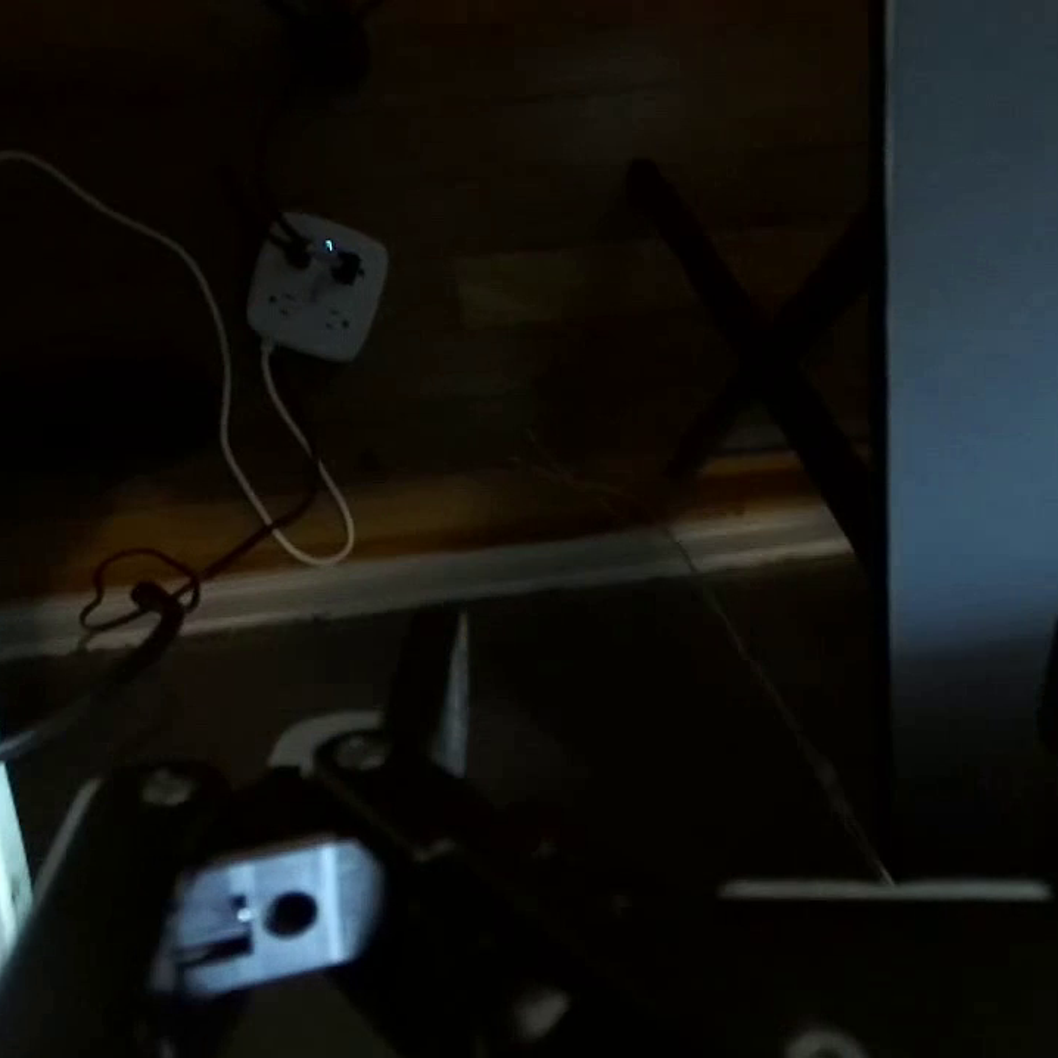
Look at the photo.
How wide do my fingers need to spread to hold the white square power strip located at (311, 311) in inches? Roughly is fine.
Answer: 4 inches.
